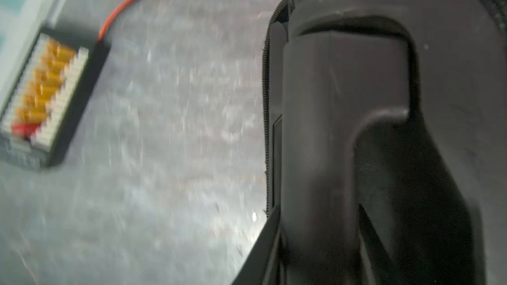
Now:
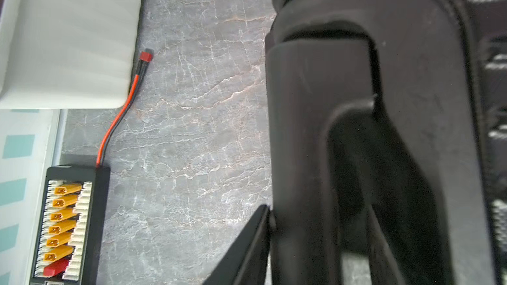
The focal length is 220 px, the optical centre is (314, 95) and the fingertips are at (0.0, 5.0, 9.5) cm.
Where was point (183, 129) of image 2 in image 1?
[200, 32]
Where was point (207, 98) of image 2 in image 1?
[232, 9]
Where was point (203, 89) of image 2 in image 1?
out of view
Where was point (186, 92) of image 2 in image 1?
out of view
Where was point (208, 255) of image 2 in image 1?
[195, 162]
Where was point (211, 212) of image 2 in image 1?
[208, 122]
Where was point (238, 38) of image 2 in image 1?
out of view
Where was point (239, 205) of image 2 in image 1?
[239, 122]
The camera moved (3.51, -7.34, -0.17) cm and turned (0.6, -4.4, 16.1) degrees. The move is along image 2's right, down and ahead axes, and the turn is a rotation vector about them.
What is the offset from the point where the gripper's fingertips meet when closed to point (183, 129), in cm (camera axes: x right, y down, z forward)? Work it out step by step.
In image 1: (200, 32)
Lens distortion: small, but non-square pixels can throw off triangulation
Depth: about 28.4 cm
Right of the camera: about -16.9 cm
Down from the camera: about 4.1 cm
Offset = (right, down, depth) - fingertips = (-16.9, 4.1, 28.4) - (0.0, 5.0, 9.5) = (-16.9, -0.9, 18.9) cm
Would closing now pinch that exact spot? no
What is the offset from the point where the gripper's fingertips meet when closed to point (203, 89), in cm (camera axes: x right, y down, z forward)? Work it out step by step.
In image 1: out of view, so can't triangulate
Depth: about 28.8 cm
Right of the camera = (x - centre x) * depth / focal length = (203 - 314) * 28.8 / 220 = -14.5 cm
Down from the camera = (y - centre y) * depth / focal length = (89 - 95) * 28.8 / 220 = -0.8 cm
Offset = (right, down, depth) - fingertips = (-14.5, -0.8, 28.8) - (0.0, 5.0, 9.5) = (-14.5, -5.8, 19.3) cm
Would closing now pinch that exact spot? no
